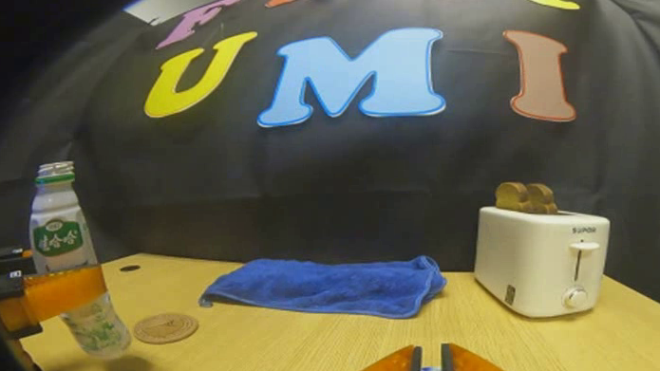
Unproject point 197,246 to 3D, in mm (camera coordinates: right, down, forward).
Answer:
(-339, 150, 697)

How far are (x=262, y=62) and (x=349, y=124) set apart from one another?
0.33 meters

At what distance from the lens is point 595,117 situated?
0.46 meters

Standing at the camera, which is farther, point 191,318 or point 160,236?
point 160,236

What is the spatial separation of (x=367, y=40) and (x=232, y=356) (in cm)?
70.6

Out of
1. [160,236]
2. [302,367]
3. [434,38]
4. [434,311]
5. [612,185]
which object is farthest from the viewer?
[160,236]

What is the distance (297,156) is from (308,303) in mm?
354

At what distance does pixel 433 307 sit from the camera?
1.199 ft

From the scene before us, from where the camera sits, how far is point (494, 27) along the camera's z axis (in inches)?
21.61

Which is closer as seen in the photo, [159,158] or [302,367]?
[302,367]

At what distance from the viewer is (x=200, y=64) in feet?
2.55

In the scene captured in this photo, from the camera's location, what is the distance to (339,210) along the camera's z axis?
61.0 cm

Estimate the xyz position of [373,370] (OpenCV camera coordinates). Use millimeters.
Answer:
(13, 81, 97)

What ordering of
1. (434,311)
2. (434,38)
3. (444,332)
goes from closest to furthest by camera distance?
(444,332)
(434,311)
(434,38)

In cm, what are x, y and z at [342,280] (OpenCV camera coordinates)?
(1.4, 15.4, 41.9)

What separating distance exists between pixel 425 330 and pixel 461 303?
0.11m

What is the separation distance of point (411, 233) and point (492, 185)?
0.637ft

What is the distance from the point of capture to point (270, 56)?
2.331 feet

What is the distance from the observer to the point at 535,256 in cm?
28.8

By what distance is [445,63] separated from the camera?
566 mm

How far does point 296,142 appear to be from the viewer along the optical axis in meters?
0.64

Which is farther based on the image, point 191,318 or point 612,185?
point 612,185

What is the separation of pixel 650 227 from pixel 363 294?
59.6 cm
